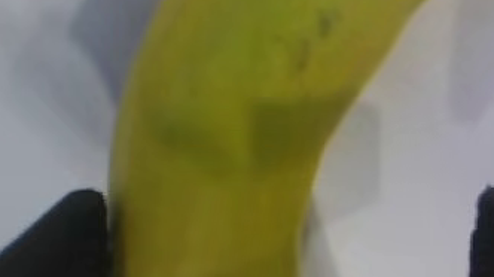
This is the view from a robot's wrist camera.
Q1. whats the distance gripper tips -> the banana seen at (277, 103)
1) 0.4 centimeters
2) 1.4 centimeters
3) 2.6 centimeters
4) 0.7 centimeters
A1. 3) 2.6 centimeters

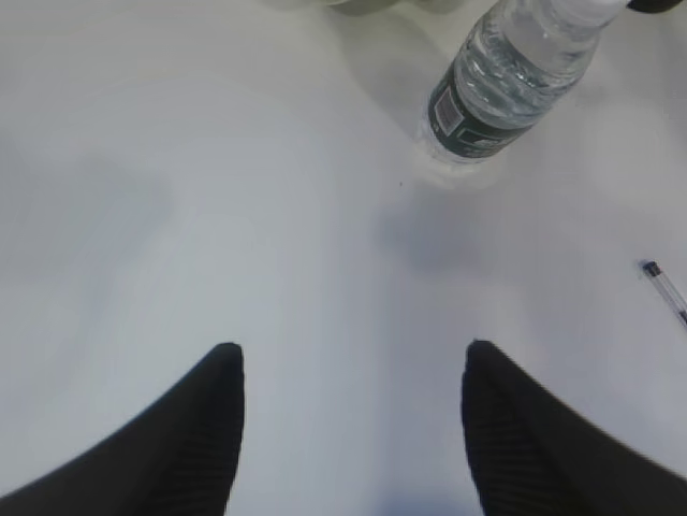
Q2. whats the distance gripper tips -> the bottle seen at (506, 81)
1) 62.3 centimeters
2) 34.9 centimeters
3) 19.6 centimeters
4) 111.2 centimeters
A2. 3) 19.6 centimeters

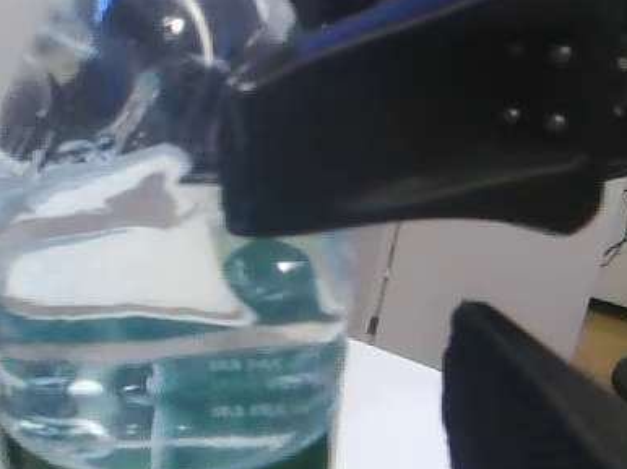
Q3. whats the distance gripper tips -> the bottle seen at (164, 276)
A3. 1.6 centimeters

